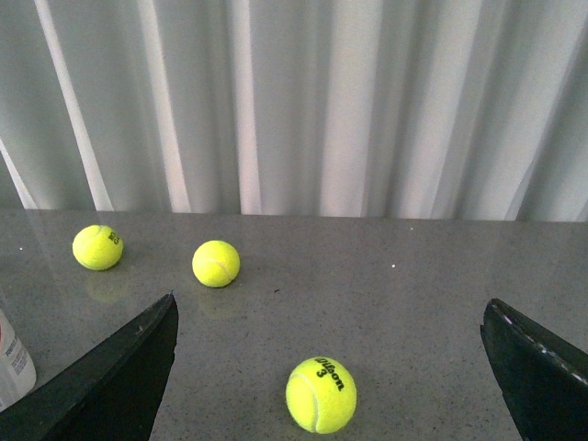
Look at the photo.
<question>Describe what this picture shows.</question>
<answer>Three yellow-green tennis balls rest on a dark grey surface in front of a pale curtain, with a whitish cylindrical object partly visible at the left edge and black gripper fingers on both sides.</answer>
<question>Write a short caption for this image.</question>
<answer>Tennis balls scattered on a dark tabletop before a robot gripper.</answer>
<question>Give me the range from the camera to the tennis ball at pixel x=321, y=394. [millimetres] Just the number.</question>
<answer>324</answer>
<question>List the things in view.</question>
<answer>Three tennis balls, a partly visible whitish cylindrical object, dark tabletop, pale curtain, black gripper fingers</answer>
